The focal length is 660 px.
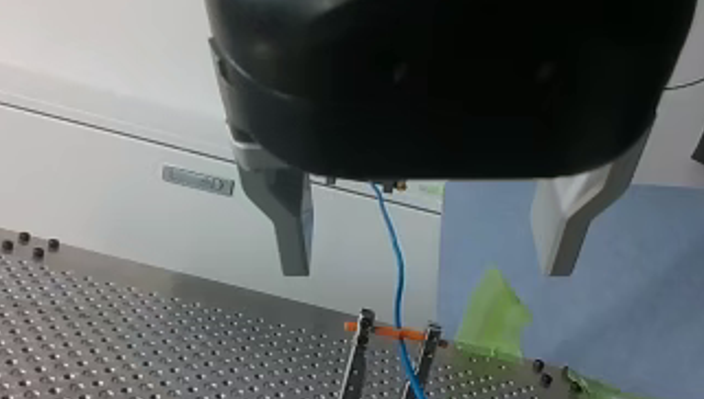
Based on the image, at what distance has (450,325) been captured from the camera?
87.6 centimetres

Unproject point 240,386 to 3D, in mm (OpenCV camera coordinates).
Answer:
(-84, 140, 495)

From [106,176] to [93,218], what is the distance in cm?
7.7

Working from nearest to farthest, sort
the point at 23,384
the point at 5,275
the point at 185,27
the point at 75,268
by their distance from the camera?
the point at 23,384, the point at 5,275, the point at 75,268, the point at 185,27

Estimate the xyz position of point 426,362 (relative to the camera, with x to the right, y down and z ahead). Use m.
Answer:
(0.029, 0.063, 0.255)

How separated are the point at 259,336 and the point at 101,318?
13.0 centimetres

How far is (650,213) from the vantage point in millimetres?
1037

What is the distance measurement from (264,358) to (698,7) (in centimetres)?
105.2

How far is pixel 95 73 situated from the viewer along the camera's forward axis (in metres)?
1.318

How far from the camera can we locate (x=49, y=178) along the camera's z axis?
112.4 centimetres

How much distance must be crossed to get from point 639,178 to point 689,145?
106 millimetres

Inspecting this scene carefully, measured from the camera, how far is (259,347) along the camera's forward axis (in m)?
0.562

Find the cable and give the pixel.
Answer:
(400, 277)

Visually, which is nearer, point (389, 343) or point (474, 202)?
point (389, 343)

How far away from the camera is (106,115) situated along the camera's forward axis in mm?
1126

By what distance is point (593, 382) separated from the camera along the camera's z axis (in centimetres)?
66.4

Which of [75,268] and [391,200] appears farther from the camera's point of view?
[391,200]

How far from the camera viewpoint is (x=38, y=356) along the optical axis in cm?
47.4
